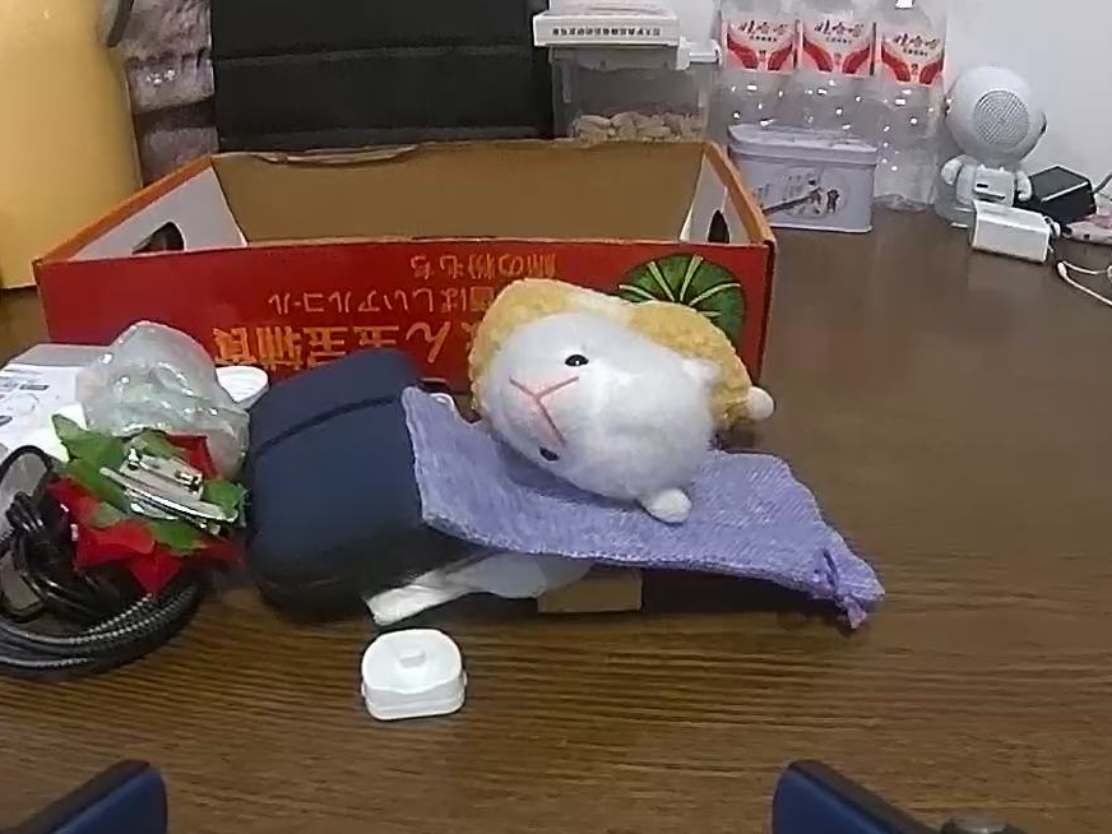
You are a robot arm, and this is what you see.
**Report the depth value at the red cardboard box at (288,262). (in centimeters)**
Looks like 37.9 centimeters.

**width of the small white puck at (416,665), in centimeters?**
My estimate is 2.7 centimeters.

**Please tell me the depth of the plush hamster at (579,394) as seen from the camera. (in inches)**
It's about 10.1 inches away.

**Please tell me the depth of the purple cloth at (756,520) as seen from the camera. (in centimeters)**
The depth is 29.0 centimeters.

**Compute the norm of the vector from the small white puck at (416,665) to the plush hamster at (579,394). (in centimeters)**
Estimated: 8.6 centimeters.

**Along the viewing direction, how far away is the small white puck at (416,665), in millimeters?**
It's 253 millimeters away.

